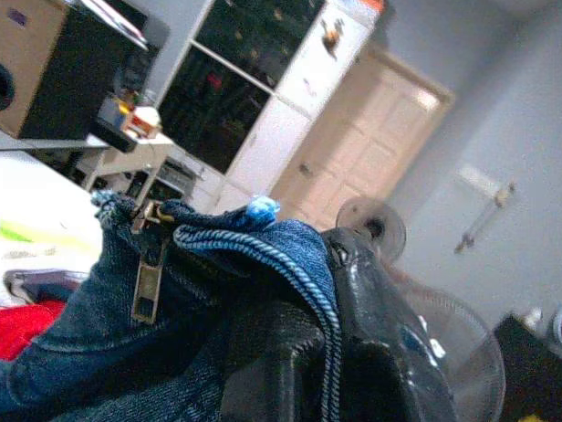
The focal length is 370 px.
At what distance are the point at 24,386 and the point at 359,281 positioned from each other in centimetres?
10.6

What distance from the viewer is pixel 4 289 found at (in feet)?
1.114

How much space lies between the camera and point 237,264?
0.249 ft

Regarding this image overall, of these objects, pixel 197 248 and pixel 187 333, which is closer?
pixel 197 248

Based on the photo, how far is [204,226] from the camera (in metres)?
0.077

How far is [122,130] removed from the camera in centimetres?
102.2

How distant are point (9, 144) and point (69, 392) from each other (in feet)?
3.177

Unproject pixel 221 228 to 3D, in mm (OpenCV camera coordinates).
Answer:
(-12, 4, 74)

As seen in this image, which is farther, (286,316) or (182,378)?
(182,378)

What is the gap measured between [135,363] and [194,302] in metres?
0.023

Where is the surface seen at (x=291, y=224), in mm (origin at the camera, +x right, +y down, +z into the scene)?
(2, 3, 77)

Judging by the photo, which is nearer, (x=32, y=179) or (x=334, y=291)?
(x=334, y=291)

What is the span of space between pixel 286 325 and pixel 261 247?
0.014m

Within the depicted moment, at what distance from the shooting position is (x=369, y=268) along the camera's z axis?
7.0 centimetres

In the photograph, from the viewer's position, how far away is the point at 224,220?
2.92 inches

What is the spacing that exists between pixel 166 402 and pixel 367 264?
57mm

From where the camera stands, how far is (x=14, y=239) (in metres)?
0.565

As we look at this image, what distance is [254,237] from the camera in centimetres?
6.9

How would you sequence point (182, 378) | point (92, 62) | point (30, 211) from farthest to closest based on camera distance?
point (92, 62) > point (30, 211) > point (182, 378)

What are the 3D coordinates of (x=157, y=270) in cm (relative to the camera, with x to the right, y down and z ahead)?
(-3.2, 1.6, 9.7)

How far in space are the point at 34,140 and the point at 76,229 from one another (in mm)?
352

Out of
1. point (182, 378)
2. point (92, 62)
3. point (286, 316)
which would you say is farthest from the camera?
point (92, 62)

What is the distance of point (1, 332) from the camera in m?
0.306
